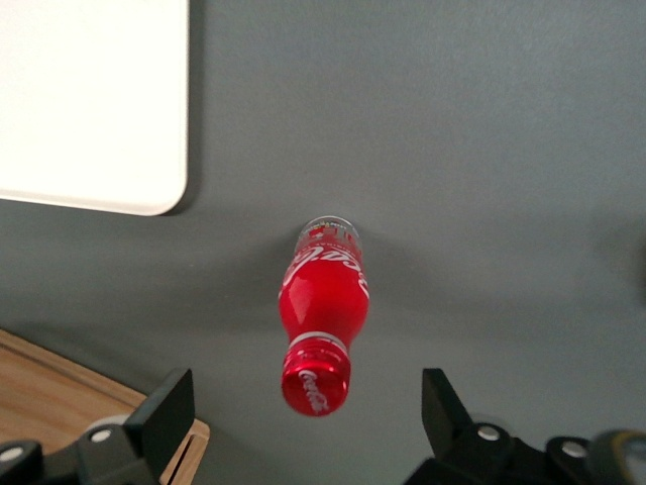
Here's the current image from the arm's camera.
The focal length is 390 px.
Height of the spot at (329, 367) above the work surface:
17.6 cm
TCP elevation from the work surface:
17.3 cm
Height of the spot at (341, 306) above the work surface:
13.2 cm
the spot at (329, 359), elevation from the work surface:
17.4 cm
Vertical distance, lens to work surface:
30.4 cm
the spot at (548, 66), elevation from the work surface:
0.0 cm
